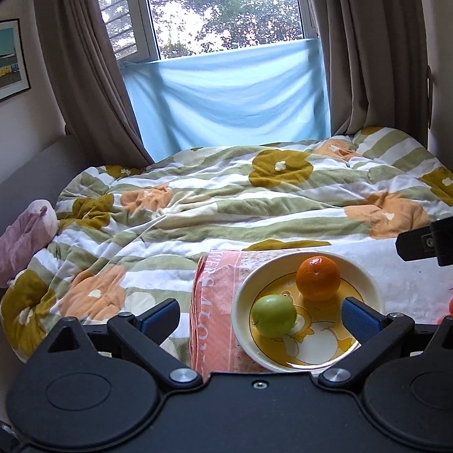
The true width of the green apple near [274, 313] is 5.4 centimeters.
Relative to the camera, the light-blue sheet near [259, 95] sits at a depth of 133.9 centimeters.
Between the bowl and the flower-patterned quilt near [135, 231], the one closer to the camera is the bowl.
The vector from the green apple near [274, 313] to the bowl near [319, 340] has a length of 7.2 centimeters.
